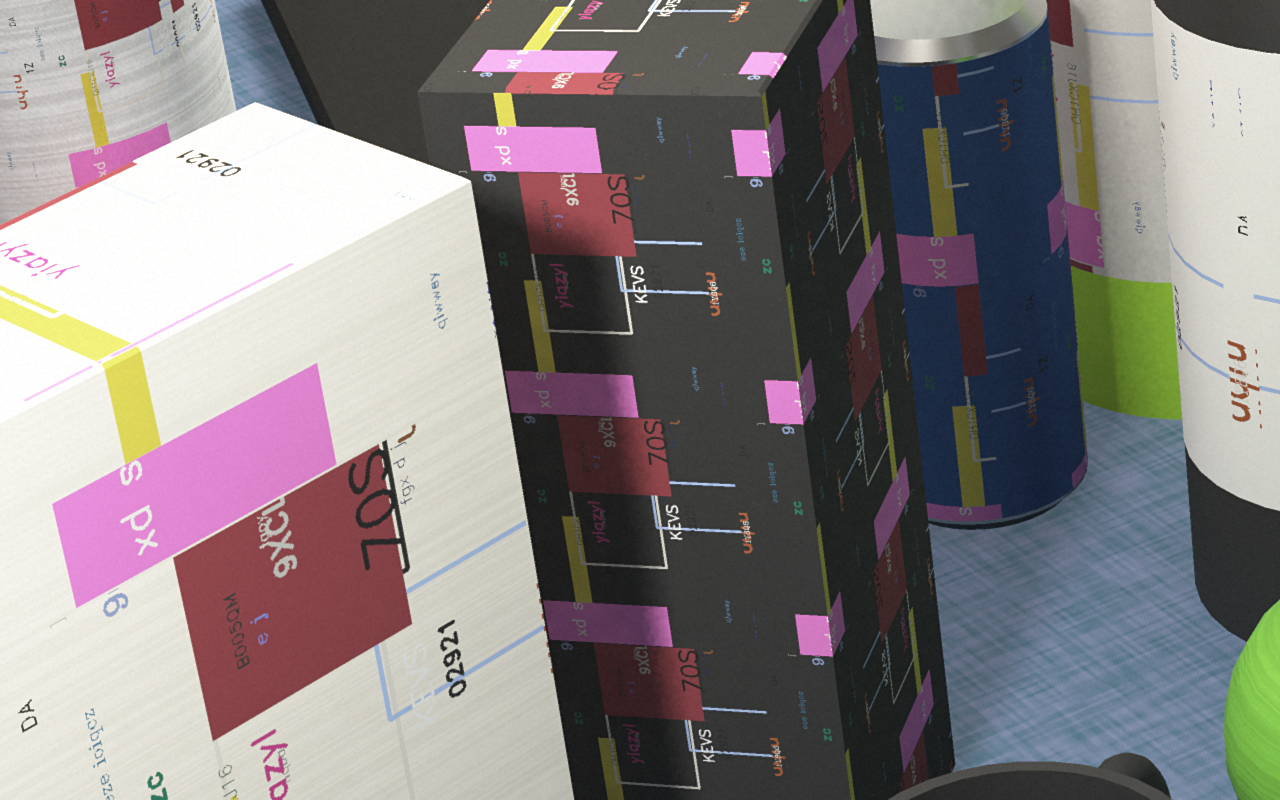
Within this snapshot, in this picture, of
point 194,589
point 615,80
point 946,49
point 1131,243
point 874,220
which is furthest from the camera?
point 1131,243

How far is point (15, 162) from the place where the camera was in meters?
1.041

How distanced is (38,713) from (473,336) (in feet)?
0.345

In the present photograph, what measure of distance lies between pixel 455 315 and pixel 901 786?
20.6 centimetres

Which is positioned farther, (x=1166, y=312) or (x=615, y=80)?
(x=1166, y=312)

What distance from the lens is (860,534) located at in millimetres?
831

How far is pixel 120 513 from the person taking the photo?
67.1 centimetres

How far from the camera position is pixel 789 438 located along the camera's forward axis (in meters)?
0.792

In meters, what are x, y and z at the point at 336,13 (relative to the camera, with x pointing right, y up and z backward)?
(-0.099, 0.126, -1.318)

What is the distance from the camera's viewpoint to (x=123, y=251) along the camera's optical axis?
0.697 meters

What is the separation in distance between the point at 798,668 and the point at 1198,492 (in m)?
0.161

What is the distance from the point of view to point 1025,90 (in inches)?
37.39

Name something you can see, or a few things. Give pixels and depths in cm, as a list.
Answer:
- can [983,255]: 96.2 cm

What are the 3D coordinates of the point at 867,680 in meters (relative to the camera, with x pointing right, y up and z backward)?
(0.047, -0.059, -0.840)

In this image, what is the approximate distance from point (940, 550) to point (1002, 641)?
46mm

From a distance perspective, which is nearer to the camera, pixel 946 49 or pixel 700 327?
pixel 700 327

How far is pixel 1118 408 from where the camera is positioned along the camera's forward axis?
104.5 cm

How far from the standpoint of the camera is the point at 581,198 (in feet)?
2.554
